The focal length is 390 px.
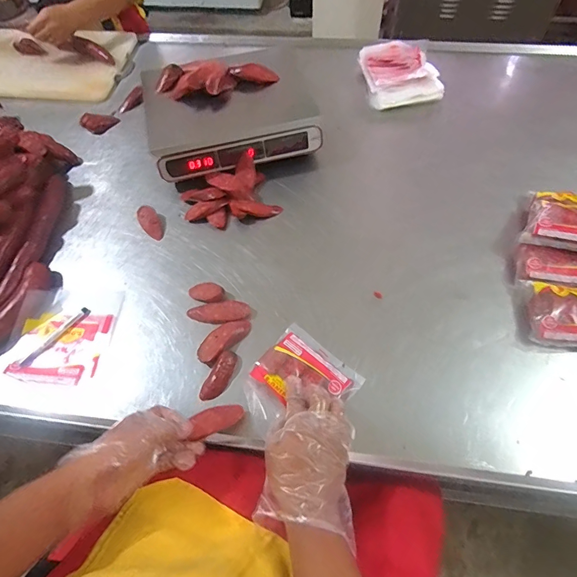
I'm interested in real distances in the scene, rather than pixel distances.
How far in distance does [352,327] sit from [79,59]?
107.1 cm

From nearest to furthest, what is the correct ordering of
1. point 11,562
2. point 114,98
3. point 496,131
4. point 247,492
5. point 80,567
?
point 11,562
point 80,567
point 247,492
point 496,131
point 114,98

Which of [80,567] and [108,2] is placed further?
[108,2]

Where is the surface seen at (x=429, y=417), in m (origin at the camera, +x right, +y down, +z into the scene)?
(0.212, 0.195, 0.585)

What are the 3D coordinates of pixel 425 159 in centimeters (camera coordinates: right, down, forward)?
(30.6, -28.9, 86.7)

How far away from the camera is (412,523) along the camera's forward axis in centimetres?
53.7

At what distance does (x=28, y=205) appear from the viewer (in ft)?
2.456

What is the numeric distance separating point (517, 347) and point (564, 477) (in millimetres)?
193

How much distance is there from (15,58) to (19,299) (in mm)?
812

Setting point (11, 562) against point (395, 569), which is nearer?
point (11, 562)

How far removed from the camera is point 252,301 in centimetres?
70.0

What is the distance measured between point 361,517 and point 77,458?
1.209 feet

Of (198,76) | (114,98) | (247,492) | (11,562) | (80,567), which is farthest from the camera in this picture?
(114,98)

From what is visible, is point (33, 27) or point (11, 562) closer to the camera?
point (11, 562)

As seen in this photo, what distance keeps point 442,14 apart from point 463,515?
1869 mm

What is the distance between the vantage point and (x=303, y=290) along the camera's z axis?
28.18 inches

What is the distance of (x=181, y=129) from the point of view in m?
0.834

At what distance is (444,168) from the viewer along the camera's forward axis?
84.9cm

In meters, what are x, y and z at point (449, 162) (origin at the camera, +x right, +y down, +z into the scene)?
(0.355, -0.279, 0.856)

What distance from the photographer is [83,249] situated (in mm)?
771

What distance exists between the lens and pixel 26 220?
29.20 inches

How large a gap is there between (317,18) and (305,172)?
4.733 feet

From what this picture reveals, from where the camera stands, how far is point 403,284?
0.706 m
